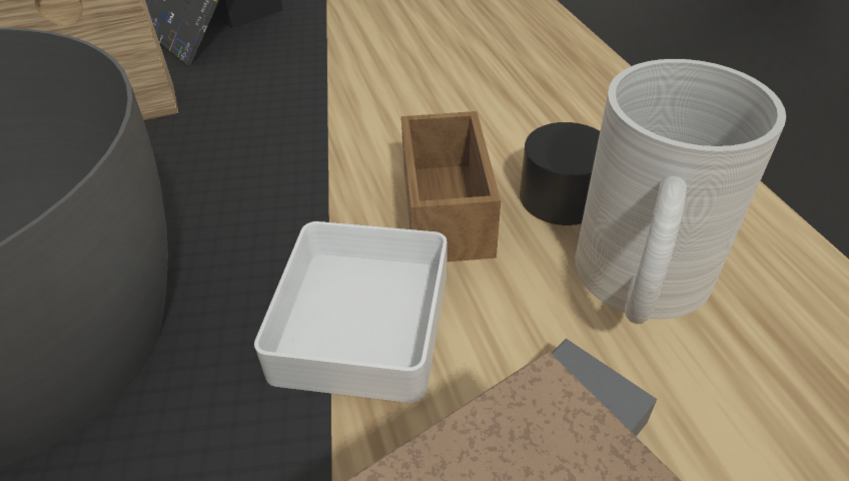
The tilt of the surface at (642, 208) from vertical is 0 degrees.
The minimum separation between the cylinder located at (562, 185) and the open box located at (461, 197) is 0.021m.
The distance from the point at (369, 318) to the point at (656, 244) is 0.133m.
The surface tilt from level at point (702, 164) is 90 degrees.
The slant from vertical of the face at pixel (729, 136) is 0 degrees.
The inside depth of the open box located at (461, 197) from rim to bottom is 0.034m.
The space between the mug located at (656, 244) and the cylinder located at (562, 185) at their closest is 0.006m.
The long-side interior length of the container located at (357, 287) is 0.077m.
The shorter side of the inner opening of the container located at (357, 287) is 0.068m.
